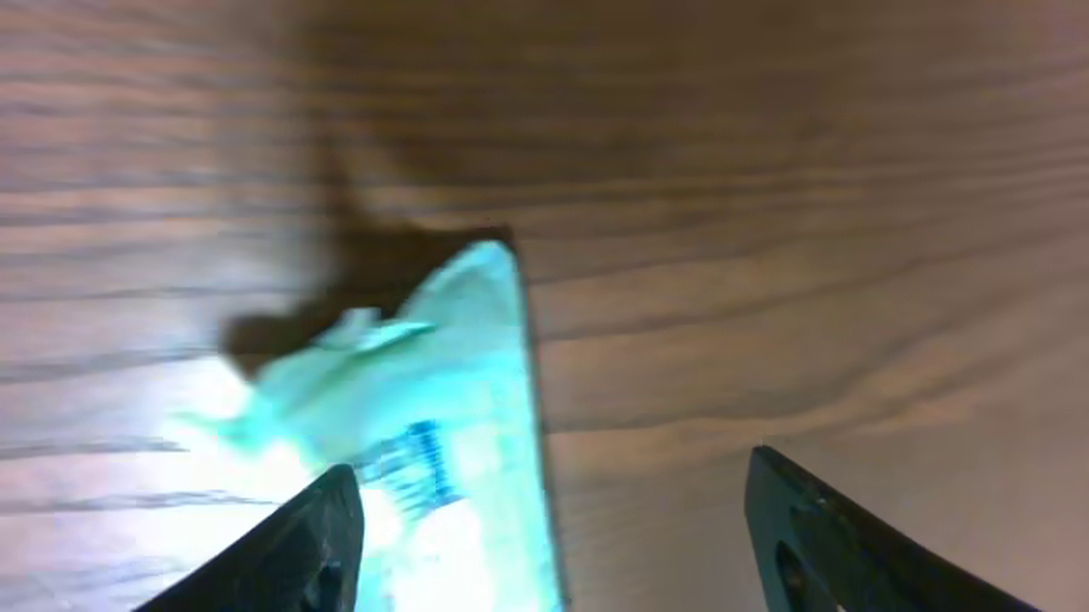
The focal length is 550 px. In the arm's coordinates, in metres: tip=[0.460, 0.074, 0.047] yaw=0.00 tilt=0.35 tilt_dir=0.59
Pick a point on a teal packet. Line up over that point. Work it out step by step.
Teal packet: at (399, 400)
Where the gripper would land: (486, 401)
Offset right in the image ≈ -0.021 m
Offset up in the image ≈ 0.003 m
Image right, in the arm's axes = (cos(yaw), sin(yaw)) = (cos(0.00), sin(0.00)) = (1.000, 0.000)
Image up, in the arm's axes = (-sin(yaw), cos(yaw)) = (0.000, 1.000)
Move = offset right * image right + offset up * image up = -0.021 * (1.000, 0.000) + 0.003 * (0.000, 1.000) = (-0.021, 0.003) m
New position = tip + move = (0.460, 0.074) + (-0.021, 0.003) = (0.439, 0.077) m
Length of the move = sqrt((-0.021)^2 + 0.003^2) = 0.021 m
Lined up before the move (within 0.02 m)? 0.021 >= 0.02, so no
